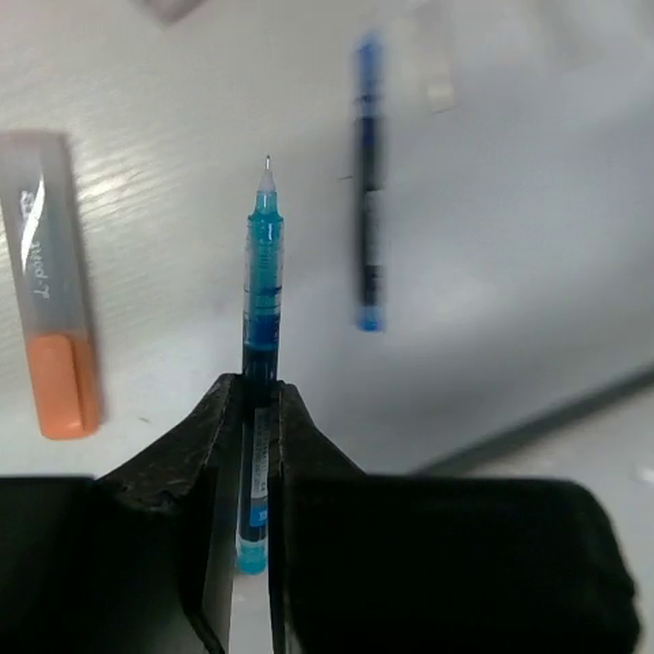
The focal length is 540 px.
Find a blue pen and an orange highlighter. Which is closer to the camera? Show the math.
Blue pen: pixel (262, 285), depth ≈ 13.4 cm
Orange highlighter: pixel (32, 160), depth ≈ 18.3 cm
Compare the depths: 13.4 < 18.3
Closer: blue pen
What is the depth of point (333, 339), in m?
0.220
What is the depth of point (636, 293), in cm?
23.1
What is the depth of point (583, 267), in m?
0.225
